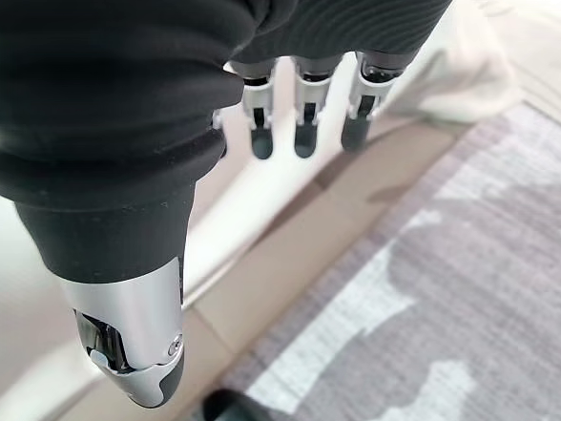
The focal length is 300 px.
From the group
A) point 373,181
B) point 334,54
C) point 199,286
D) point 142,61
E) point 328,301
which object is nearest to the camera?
point 142,61

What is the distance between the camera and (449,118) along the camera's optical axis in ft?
1.508

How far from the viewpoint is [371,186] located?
1.321ft

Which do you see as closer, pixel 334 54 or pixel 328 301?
pixel 334 54

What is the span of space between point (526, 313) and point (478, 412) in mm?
187

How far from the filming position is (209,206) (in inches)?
10.31

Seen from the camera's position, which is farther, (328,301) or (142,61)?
(328,301)

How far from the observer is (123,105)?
4.3 cm

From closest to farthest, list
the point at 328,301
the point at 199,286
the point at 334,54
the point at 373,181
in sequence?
1. the point at 334,54
2. the point at 199,286
3. the point at 373,181
4. the point at 328,301

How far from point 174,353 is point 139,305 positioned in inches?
0.77

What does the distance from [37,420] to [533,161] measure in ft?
2.934

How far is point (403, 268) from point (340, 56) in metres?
0.518

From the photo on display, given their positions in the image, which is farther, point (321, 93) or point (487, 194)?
point (487, 194)

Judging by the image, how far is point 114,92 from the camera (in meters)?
0.042

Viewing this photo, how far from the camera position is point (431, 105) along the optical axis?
424 millimetres

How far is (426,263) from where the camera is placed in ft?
1.887

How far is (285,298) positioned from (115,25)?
32.1cm

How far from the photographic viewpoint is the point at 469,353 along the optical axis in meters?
0.495

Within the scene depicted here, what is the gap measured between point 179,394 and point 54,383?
107 mm

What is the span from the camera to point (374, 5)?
0.083m

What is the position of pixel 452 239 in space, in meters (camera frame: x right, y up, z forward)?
(0.327, -0.056, 0.598)

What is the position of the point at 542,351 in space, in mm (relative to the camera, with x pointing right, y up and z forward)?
(419, -227, 494)

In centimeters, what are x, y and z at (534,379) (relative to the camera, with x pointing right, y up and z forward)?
(39.4, -26.3, 47.4)
